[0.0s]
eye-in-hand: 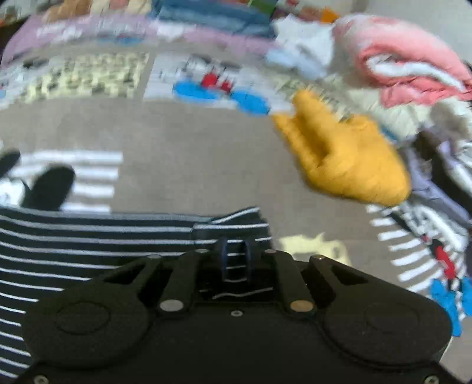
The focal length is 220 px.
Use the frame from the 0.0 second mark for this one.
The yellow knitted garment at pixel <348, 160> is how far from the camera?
0.221 metres.

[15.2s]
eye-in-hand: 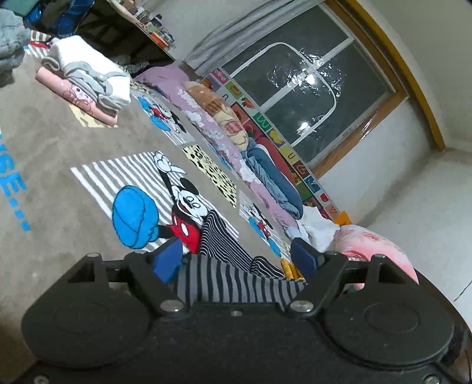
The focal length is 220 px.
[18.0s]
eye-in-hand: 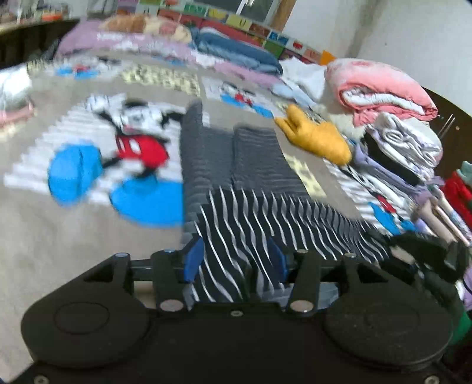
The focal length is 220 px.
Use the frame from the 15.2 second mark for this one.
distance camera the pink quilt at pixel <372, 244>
1.028 metres.

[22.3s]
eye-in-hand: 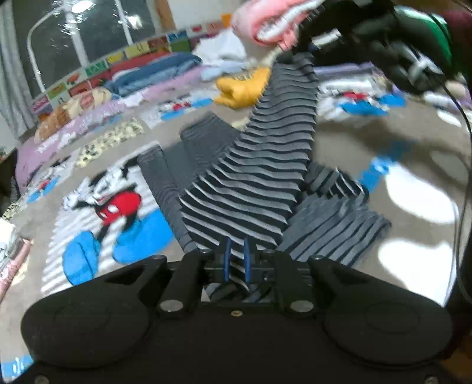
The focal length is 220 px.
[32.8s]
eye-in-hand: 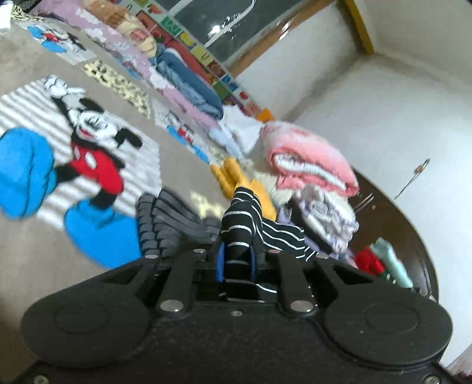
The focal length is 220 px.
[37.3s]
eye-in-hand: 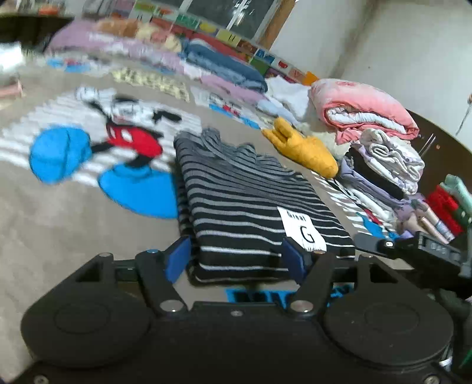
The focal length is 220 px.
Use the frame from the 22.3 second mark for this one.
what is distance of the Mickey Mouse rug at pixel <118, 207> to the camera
0.322 metres.

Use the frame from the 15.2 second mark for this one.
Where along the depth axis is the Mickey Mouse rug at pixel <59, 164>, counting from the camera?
0.197 metres.

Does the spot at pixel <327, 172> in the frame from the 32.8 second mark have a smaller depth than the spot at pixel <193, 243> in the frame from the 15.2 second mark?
No.

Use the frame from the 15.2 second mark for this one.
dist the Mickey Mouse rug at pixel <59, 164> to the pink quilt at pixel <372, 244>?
1.305 metres.

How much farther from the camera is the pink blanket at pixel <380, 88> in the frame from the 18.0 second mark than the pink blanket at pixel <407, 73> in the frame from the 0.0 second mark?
0.304 metres.

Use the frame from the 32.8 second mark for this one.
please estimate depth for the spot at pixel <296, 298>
0.061 metres.

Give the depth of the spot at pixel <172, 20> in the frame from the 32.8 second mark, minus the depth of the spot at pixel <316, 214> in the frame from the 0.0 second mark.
0.944 metres.

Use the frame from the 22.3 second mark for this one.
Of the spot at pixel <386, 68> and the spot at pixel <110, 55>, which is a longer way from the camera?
The spot at pixel <110, 55>.

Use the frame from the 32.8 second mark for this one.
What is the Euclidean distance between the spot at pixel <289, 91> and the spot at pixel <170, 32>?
1.222 metres.

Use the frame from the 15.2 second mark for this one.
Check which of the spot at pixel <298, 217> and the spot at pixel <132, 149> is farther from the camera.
The spot at pixel <298, 217>.

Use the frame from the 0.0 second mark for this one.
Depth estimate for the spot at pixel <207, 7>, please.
0.692 metres.

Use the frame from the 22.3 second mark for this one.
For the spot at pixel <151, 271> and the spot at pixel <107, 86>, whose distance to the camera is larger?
The spot at pixel <107, 86>.

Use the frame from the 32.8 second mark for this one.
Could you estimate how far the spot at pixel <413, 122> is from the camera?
1.255 metres.

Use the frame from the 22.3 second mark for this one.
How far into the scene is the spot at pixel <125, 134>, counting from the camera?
0.668 metres.

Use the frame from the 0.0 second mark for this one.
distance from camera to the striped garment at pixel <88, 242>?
0.132 metres.

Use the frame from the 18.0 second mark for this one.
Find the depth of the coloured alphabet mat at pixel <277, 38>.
1.415 metres.

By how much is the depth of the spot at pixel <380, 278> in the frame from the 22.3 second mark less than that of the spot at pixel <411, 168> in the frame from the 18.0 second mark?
0.353 metres.

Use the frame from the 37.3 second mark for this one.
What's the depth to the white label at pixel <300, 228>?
0.194 metres.

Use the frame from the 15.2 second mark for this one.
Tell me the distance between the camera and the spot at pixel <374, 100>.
1.730 metres.

